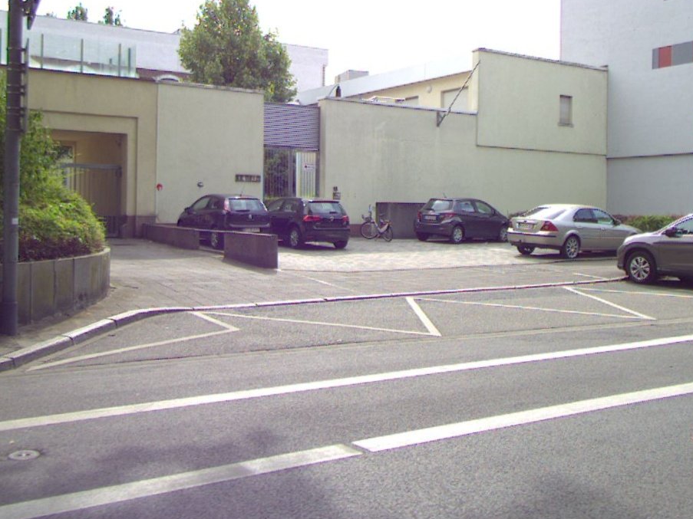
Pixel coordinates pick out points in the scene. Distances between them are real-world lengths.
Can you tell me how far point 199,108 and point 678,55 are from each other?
828 inches

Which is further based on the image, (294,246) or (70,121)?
(70,121)

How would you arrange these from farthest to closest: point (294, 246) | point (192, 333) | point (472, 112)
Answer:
point (472, 112) → point (294, 246) → point (192, 333)

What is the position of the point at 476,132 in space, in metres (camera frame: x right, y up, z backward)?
(5.32, 5.08, -31.51)

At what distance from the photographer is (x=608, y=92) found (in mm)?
35757

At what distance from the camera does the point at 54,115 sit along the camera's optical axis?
2212 cm

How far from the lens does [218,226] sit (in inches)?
727

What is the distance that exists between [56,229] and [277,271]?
18.3 feet

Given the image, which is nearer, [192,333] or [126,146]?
[192,333]

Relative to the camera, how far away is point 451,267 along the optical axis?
17.0 metres

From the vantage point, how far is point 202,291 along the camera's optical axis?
41.1 feet

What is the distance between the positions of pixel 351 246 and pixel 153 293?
31.3 feet

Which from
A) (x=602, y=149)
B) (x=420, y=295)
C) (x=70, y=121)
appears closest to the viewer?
(x=420, y=295)

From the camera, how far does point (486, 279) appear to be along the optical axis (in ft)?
51.1

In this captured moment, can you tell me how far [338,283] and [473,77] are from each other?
19.6 metres

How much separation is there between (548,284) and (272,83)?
26152 mm

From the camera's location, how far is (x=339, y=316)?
35.1ft

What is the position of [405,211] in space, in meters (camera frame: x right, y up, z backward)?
(2.08, 1.69, -27.39)

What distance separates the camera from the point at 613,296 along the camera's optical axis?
13.6 metres

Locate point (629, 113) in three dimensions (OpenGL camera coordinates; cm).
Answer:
(1271, 642, -3484)

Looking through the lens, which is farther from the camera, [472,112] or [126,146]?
[472,112]

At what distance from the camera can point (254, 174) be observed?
85.4 ft

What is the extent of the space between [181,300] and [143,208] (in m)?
12.9
